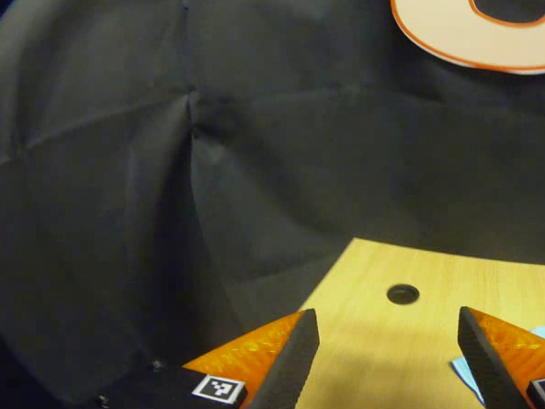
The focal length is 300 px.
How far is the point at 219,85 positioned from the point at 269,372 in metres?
0.44

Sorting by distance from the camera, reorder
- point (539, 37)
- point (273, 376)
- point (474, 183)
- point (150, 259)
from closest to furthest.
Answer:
point (273, 376) < point (539, 37) < point (474, 183) < point (150, 259)

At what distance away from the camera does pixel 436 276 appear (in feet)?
1.45

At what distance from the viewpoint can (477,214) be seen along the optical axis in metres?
0.39

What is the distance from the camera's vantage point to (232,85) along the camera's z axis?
43.2 centimetres

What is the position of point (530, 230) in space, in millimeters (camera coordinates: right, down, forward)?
(412, 59, 342)

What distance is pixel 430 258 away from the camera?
484 mm

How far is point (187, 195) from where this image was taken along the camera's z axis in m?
0.49

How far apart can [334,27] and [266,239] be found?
1.418ft

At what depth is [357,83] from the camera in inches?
15.97

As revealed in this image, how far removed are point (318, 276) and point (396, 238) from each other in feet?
0.57

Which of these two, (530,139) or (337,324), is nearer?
(530,139)

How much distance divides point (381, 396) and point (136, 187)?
45.6 centimetres

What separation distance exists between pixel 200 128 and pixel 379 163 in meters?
0.30

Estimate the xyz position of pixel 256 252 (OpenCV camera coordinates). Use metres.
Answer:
(-0.033, 0.101, 0.554)

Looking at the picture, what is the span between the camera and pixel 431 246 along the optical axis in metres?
0.49

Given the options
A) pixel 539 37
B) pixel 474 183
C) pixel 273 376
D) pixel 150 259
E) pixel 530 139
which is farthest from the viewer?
pixel 150 259

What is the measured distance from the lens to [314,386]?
312 mm

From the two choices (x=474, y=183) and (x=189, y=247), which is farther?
(x=189, y=247)

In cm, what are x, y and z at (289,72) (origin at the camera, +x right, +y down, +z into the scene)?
(1.2, -23.1, 42.1)

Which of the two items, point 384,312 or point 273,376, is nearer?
point 273,376

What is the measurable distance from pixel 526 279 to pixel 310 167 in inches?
17.77

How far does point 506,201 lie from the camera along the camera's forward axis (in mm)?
346
